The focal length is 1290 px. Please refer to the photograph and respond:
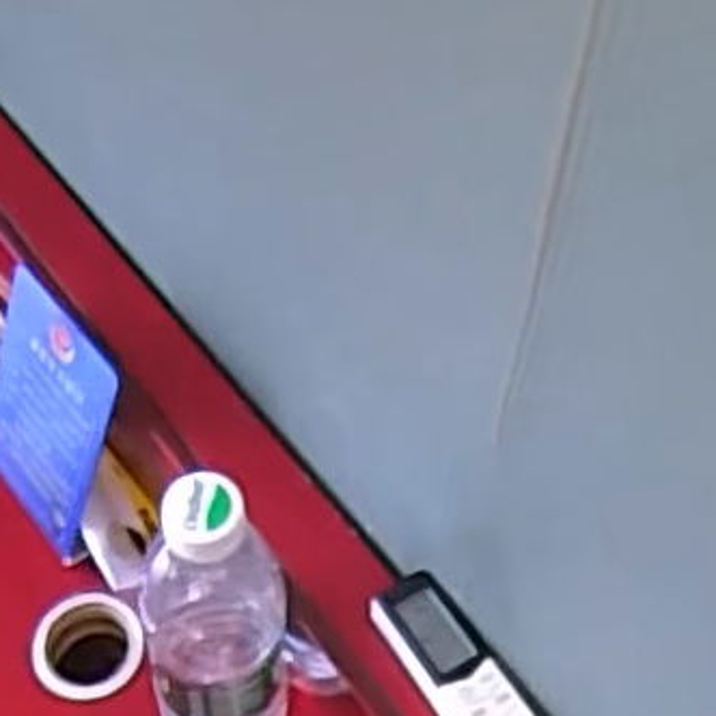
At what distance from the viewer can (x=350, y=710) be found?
0.70 meters

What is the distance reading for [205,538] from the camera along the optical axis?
1.676 ft

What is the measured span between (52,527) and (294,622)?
0.19m

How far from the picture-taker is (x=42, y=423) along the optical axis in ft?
2.36

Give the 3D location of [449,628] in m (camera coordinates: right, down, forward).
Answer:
(0.040, 0.120, 0.599)

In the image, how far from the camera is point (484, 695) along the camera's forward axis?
0.58 m

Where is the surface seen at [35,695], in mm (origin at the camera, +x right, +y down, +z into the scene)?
(-175, 181, 707)

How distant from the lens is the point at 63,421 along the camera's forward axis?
2.328 feet

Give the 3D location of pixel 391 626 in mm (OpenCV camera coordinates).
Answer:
(14, 120, 599)

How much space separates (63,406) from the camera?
70.5 centimetres

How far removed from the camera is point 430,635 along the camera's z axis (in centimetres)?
59.8

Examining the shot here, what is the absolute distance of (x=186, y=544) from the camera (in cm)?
51.3

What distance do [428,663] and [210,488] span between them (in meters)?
0.14

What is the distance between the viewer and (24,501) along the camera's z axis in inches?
29.79
